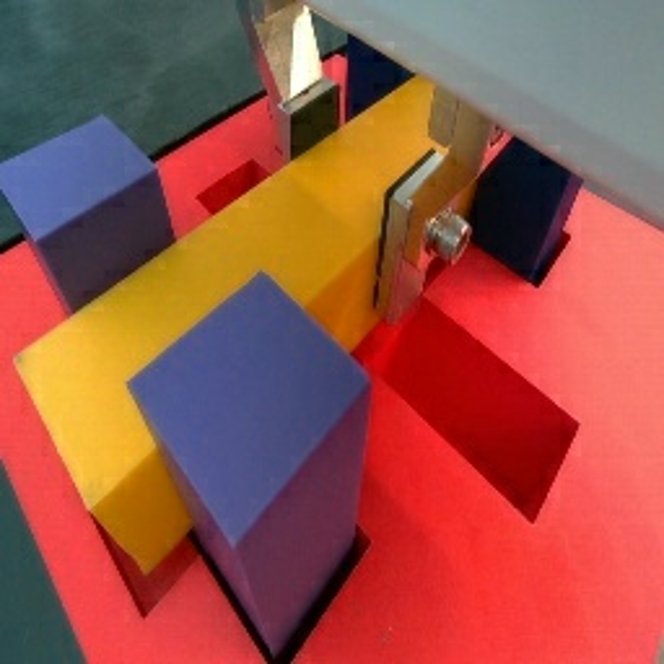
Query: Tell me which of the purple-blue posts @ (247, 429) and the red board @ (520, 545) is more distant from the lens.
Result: The red board.
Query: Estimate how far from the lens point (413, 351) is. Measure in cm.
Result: About 17.1 centimeters.
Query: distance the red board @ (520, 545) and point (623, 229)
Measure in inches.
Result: About 5.0 inches.
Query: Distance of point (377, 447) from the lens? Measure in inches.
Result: About 4.9 inches.
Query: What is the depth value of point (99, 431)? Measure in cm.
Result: About 8.1 centimeters.
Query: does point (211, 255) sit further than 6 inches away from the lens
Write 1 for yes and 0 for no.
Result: 0
